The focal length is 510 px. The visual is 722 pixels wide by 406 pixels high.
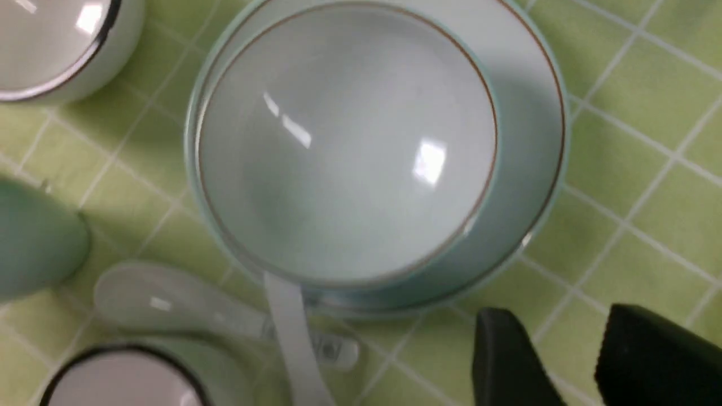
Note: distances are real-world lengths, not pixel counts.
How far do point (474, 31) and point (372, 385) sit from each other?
16.7 cm

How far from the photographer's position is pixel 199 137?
0.215m

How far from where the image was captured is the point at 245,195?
23.2cm

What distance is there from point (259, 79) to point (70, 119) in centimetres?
13.6

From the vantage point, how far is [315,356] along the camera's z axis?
0.793 ft

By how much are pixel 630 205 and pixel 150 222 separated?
233 mm

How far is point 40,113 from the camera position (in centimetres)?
29.2

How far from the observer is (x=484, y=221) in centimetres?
21.8

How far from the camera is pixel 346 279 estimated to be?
224mm

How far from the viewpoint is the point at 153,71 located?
27.9 centimetres

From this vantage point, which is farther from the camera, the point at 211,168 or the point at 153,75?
the point at 153,75

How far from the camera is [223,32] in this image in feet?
0.893

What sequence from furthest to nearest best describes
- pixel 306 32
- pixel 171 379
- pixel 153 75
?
pixel 153 75 → pixel 306 32 → pixel 171 379

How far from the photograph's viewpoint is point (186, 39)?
276 millimetres

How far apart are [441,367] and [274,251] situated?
9.2 centimetres

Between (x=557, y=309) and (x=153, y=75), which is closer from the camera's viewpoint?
(x=557, y=309)

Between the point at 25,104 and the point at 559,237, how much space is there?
0.251m

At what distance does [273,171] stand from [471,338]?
119 mm

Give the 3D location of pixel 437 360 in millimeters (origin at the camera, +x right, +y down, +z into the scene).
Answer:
(30, 68, 234)

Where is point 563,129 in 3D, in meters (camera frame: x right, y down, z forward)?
(0.080, -0.034, 0.214)

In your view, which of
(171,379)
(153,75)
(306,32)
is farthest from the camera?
(153,75)

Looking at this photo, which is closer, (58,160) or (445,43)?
(445,43)

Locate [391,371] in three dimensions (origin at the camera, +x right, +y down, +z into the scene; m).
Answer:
(0.009, 0.074, 0.238)
